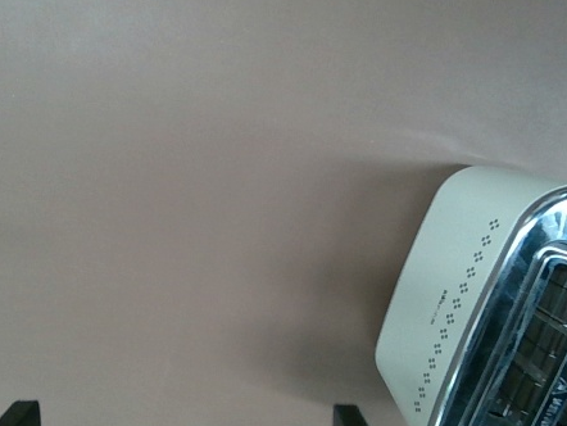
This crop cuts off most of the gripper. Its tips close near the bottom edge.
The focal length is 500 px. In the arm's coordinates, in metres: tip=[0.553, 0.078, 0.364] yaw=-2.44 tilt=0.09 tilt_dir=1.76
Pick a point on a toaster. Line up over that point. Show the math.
Toaster: pixel (503, 322)
Going straight down, the gripper lands at: (226, 222)
Gap right in the picture ≈ 0.203 m
Gap up in the picture ≈ -0.043 m
Picture right, in the arm's axes = (cos(yaw), sin(yaw)) = (cos(-2.44), sin(-2.44)) = (-0.764, -0.645)
Picture up, in the arm's axes = (-sin(yaw), cos(yaw)) = (0.645, -0.764)
Move = gap right · picture right + gap up · picture up = 0.203 · (-0.764, -0.645) + (-0.043) · (0.645, -0.764) = (-0.183, -0.098) m
New position = tip + move = (0.553, 0.078) + (-0.183, -0.098) = (0.370, -0.020) m
Length of the move = √((-0.183)² + (-0.098)²) = 0.208 m
Lined up before moving (within 0.02 m)? 0.208 ≥ 0.02, so no
